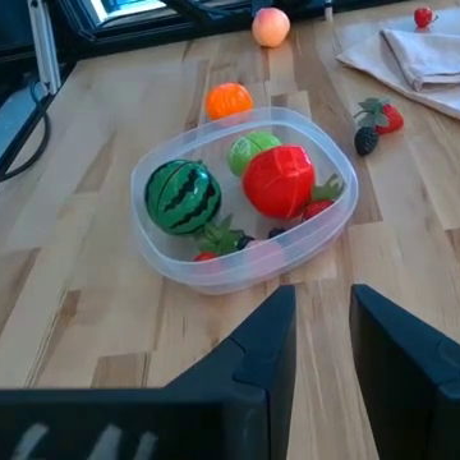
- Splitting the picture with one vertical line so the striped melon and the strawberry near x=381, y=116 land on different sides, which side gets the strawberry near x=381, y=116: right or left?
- right
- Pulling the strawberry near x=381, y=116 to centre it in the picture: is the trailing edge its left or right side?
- right
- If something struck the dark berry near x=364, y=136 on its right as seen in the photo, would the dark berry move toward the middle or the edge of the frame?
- the middle
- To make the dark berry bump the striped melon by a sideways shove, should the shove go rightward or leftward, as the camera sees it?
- leftward
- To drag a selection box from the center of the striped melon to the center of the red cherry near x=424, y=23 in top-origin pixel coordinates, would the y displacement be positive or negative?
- negative
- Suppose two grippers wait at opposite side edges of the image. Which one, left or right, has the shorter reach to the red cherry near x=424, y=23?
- right
